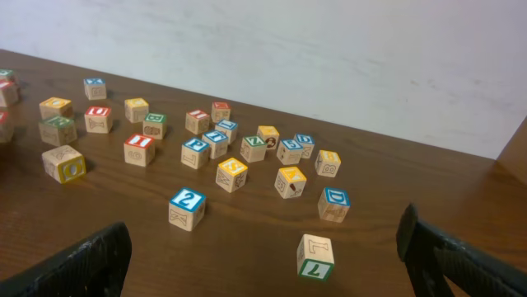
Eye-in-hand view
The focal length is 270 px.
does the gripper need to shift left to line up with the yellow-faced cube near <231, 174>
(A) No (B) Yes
B
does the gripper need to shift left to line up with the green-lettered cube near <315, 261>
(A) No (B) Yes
A
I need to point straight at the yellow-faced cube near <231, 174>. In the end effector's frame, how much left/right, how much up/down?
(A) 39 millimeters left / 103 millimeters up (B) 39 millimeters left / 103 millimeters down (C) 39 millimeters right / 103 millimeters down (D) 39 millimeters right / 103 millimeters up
B
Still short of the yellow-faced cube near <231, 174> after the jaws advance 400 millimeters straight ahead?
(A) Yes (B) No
B
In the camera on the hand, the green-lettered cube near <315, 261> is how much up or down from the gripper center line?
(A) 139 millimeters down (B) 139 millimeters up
A
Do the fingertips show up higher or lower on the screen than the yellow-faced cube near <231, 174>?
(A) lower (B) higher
A
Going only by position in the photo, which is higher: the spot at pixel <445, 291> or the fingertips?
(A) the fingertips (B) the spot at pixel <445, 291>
A
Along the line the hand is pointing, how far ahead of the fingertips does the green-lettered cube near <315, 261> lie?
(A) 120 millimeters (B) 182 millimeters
A
